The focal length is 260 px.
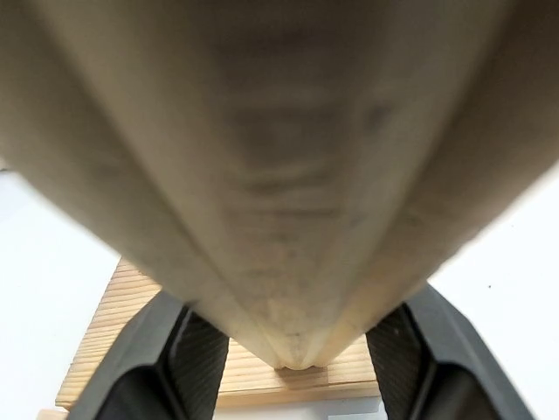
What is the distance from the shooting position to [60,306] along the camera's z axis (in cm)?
25.6

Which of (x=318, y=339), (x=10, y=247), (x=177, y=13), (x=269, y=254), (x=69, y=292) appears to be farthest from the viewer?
(x=10, y=247)

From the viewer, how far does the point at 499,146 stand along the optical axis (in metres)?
0.035

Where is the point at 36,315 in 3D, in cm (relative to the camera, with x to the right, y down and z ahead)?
(-24.6, 8.5, 25.6)

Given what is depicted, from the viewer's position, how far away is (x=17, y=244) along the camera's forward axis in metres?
0.336

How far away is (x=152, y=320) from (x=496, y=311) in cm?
20.7

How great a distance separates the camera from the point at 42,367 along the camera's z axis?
0.218 metres

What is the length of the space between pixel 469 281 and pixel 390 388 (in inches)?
6.35

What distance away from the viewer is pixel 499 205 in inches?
1.60

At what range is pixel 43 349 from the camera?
9.05 inches

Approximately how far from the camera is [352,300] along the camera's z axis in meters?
0.060

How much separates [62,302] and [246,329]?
0.943 ft

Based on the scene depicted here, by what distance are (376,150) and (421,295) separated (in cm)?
4.4

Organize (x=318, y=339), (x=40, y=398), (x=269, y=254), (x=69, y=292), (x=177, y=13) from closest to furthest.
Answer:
(x=177, y=13)
(x=269, y=254)
(x=318, y=339)
(x=40, y=398)
(x=69, y=292)

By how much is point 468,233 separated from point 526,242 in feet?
0.712

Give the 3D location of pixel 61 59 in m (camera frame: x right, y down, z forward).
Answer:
(-0.027, -0.020, 0.031)

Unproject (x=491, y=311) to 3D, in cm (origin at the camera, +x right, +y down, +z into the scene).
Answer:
(13.4, 5.6, 17.6)

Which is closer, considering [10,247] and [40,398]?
[40,398]

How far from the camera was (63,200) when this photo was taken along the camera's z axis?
0.133 feet

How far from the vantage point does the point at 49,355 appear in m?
0.225

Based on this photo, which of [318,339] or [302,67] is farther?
[318,339]

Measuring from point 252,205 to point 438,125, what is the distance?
0.027 meters

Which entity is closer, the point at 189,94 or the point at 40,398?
the point at 189,94
